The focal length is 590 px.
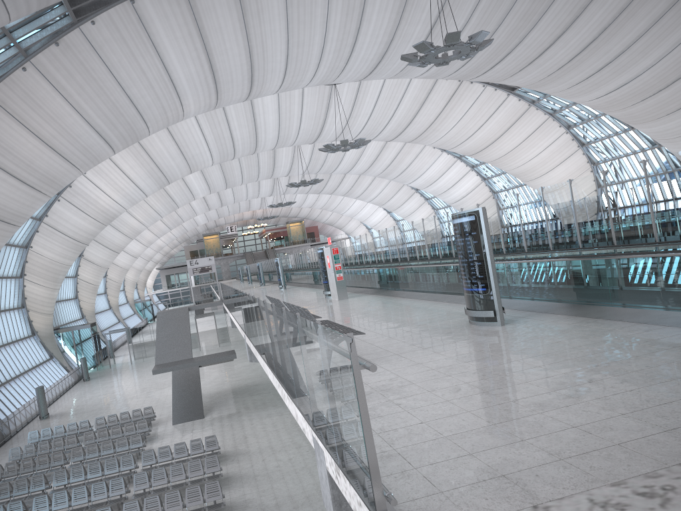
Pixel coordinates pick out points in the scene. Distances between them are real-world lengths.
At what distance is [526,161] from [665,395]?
53245 millimetres

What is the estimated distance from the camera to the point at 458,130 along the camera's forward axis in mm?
52316

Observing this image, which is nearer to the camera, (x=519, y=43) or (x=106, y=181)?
(x=519, y=43)

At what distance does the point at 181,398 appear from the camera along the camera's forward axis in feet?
95.9

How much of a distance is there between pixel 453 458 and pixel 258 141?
46.8 meters

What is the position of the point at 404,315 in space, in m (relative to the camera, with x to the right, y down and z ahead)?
(1.37, 1.28, 12.71)

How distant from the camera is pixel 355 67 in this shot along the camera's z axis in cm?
3390

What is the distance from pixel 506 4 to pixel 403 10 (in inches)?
220

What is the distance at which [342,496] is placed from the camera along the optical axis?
16.5 ft

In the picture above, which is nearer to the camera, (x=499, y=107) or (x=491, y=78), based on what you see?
(x=491, y=78)

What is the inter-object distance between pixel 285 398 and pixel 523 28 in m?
30.4

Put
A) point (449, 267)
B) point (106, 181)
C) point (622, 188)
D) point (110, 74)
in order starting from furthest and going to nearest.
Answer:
point (106, 181), point (110, 74), point (449, 267), point (622, 188)

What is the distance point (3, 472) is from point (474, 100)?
41.5m

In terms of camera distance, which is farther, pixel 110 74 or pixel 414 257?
pixel 110 74

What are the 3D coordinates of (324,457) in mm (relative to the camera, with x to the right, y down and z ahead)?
(-139, 1719, 5024)

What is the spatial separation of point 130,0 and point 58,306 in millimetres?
38379

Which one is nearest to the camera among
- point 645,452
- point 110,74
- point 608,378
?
point 645,452

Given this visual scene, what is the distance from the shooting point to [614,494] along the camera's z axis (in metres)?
3.20

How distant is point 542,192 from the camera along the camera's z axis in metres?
12.1

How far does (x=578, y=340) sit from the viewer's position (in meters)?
7.24

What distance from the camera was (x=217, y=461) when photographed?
730 inches

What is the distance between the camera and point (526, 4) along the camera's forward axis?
30515 mm

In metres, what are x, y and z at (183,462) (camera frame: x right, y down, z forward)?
(-5.35, 7.02, 20.05)
